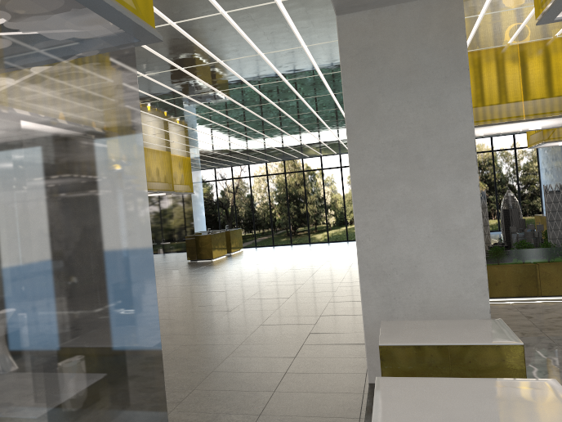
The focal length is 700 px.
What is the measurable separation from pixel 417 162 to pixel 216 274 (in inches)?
826

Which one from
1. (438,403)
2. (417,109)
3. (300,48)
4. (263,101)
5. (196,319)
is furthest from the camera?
(263,101)

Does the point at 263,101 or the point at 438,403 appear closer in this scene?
the point at 438,403

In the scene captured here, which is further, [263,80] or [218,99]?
[218,99]

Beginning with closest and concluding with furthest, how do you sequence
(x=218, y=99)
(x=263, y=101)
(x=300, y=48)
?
(x=300, y=48) < (x=218, y=99) < (x=263, y=101)

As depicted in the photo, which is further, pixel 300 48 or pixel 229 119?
pixel 229 119

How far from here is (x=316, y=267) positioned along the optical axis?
31.1 metres

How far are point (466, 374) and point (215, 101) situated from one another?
566 inches

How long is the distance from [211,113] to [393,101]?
12.9m

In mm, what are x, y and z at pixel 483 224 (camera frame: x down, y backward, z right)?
(379, -20943, 5117)

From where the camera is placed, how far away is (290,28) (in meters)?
13.4

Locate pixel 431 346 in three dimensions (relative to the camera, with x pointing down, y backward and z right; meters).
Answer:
(1.37, -7.79, 1.44)

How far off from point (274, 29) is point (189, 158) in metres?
26.6

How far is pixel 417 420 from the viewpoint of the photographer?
5.12 metres

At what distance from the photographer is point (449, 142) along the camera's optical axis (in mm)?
10754

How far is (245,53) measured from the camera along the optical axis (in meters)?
15.0

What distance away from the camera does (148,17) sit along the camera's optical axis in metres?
4.61

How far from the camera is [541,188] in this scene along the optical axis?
159 ft

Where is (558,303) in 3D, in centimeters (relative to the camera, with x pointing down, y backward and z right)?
(208, -1794, 585)

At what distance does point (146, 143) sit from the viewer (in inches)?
1169

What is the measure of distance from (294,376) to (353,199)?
2923 millimetres

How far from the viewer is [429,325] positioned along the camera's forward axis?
8.92 metres

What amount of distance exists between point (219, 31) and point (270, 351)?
5.94 m
